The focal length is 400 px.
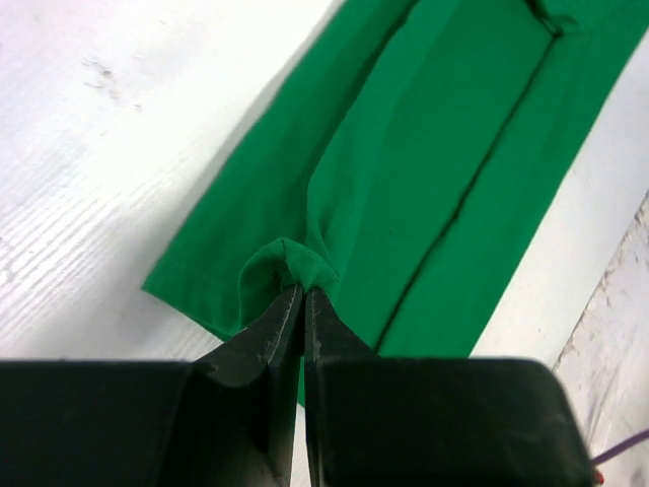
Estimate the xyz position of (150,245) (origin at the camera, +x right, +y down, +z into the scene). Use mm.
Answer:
(-92, -3, 213)

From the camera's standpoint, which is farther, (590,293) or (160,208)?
(590,293)

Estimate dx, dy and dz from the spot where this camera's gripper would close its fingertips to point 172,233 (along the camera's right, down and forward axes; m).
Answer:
(-0.076, -0.026, 0.069)

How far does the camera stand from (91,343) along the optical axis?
203 millimetres

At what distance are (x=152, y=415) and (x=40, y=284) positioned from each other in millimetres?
203

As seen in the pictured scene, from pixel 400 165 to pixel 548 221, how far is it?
17.3 cm

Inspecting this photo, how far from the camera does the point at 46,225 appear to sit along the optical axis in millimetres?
192

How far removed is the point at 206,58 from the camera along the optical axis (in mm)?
221

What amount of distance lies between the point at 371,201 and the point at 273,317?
0.177 metres

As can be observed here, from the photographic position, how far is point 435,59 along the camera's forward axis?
0.957ft

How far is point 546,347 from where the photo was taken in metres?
0.365

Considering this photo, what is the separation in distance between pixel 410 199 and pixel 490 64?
13.8 centimetres

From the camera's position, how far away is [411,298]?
0.289 meters

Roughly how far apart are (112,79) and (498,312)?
0.323 meters

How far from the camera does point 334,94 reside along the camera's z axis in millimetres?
256

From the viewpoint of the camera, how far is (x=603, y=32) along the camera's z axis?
37.3 centimetres

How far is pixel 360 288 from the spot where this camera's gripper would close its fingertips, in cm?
12.5

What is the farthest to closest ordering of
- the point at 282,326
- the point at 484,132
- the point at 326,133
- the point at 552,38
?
the point at 552,38 → the point at 484,132 → the point at 326,133 → the point at 282,326

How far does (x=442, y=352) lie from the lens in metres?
0.305

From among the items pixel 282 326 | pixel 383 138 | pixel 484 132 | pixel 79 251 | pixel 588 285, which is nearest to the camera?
pixel 282 326

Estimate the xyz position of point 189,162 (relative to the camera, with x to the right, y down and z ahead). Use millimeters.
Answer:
(-73, -48, 219)

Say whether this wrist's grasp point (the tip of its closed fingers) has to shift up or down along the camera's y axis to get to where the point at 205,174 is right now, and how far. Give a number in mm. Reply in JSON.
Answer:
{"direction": "up", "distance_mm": 60}

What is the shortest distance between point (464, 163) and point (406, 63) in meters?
0.089

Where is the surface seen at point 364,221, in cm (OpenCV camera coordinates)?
(3.0, -1.9, 26.9)

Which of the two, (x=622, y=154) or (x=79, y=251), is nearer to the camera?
(x=79, y=251)

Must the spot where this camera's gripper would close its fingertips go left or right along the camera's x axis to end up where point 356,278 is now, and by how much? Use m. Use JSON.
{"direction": "right", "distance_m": 0.030}

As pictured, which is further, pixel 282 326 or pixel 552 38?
pixel 552 38
